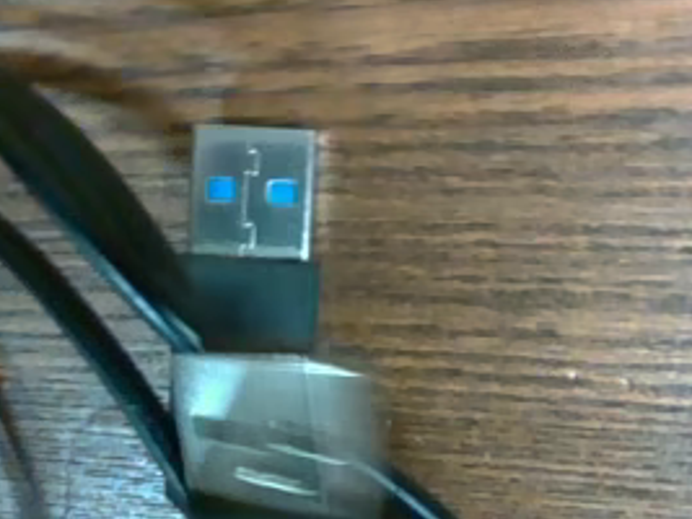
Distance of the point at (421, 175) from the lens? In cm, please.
8.4 cm
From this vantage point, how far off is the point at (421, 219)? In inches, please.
3.4 in
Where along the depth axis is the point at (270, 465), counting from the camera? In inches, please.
3.3 in
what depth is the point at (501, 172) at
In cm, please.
8.3 cm
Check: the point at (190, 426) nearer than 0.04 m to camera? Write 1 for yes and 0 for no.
0
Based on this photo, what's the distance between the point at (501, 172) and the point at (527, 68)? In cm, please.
1.0 cm
